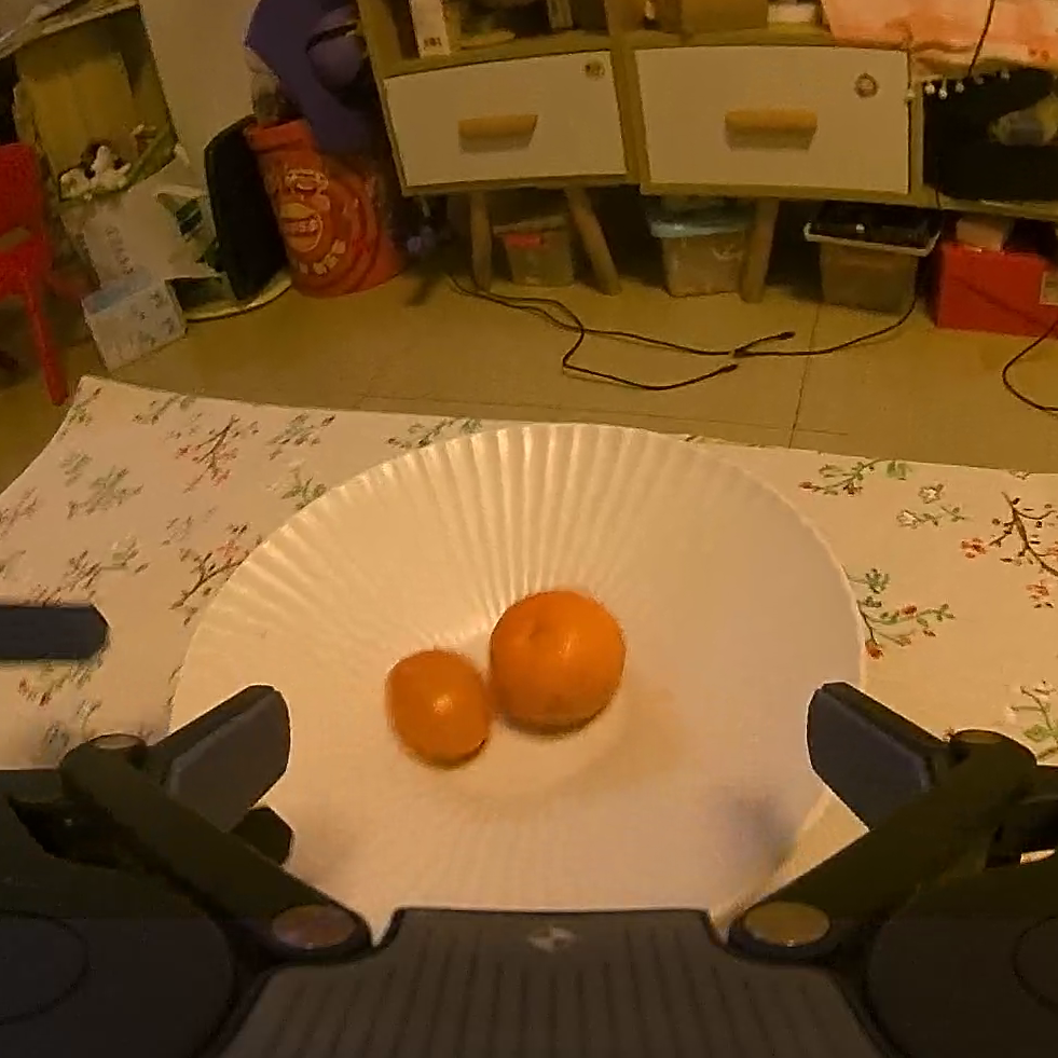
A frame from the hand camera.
will need to grip the big orange located at (557,649), how wide is it -> 4.0 centimeters
Estimate how far from the lens the big orange located at (557,649) is. -> 23.1 centimeters
Give the depth of the white ribbed round bowl relative to the camera. -> 20.3 centimeters
how far is the white ribbed round bowl located at (683,796) from the big orange located at (557,649) in real life -> 5.6 centimeters
